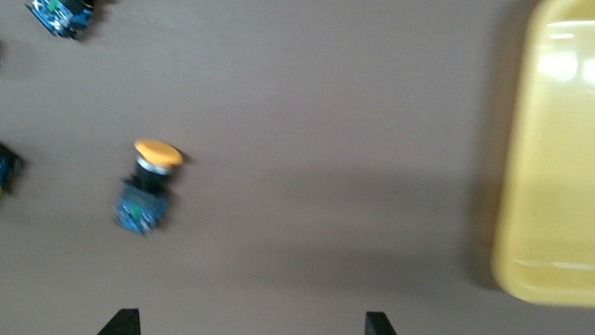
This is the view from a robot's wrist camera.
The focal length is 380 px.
Considering only the image, should the yellow button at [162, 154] be slid left or right to align with the gripper?
A) left
B) right
-> B
Horizontal direction for moving the yellow button to the yellow tray at [543, 260]? (left/right)
A) left
B) right
-> B
In image coordinates, must the yellow tray at [543, 260] move up or down to reach the yellow button?
A) up
B) down
-> A
